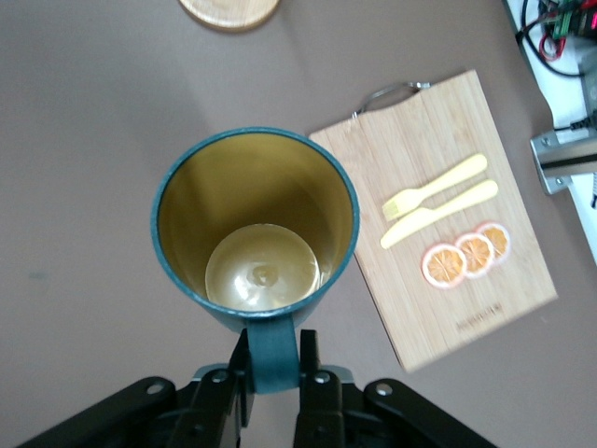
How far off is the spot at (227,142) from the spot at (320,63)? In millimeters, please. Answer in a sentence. The vector from the spot at (320,63) to the spot at (227,142) has a length of 362 mm.
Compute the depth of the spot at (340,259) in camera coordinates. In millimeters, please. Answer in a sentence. The z-distance from the camera to the spot at (340,259) is 142 mm.
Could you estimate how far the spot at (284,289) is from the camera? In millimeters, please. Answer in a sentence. The spot at (284,289) lies at roughly 177 mm from the camera.
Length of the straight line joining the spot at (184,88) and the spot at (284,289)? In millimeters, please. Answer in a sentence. A straight line from the spot at (184,88) to the spot at (284,289) would be 353 mm long.
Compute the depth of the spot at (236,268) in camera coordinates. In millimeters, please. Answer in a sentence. The spot at (236,268) sits 182 mm from the camera.
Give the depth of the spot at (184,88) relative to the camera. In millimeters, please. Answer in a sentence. Seen from the camera, the spot at (184,88) lies at a depth of 435 mm.
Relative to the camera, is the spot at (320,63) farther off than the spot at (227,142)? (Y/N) Y.
